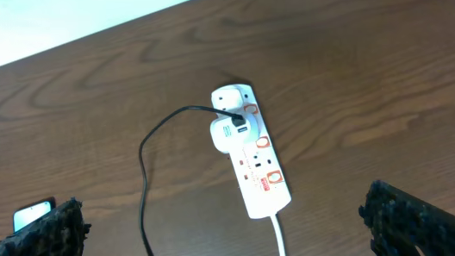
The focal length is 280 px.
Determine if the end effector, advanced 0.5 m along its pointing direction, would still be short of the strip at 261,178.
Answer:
no
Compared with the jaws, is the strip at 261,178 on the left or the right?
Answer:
Hmm, right.
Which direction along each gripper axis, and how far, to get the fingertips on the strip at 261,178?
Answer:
Move the gripper 0.068 m to the right, 0.186 m down and 0.262 m forward.
